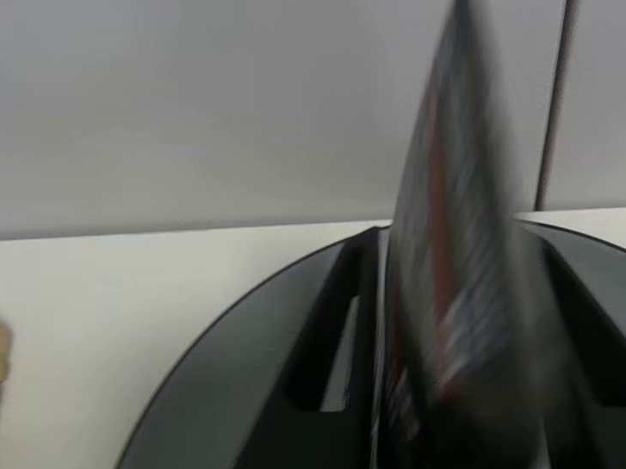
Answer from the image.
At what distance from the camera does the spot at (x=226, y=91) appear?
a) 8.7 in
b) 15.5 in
a)
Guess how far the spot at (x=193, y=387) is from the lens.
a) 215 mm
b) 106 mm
a)
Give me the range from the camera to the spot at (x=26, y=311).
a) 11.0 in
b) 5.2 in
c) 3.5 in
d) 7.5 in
a)
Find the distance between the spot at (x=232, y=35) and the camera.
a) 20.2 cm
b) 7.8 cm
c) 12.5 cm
a)
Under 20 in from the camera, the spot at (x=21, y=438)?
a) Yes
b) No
a)
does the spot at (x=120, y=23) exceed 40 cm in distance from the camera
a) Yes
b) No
b)
